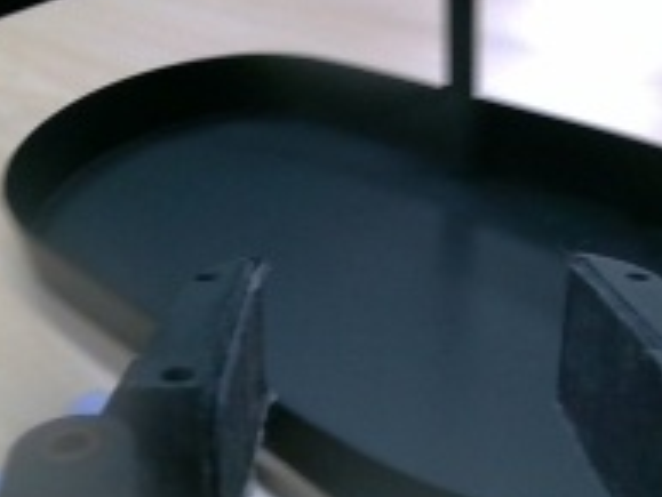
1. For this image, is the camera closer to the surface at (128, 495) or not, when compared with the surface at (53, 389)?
Yes
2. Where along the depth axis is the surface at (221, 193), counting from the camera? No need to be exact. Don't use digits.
Twelve inches
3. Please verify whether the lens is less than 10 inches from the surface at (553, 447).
Yes
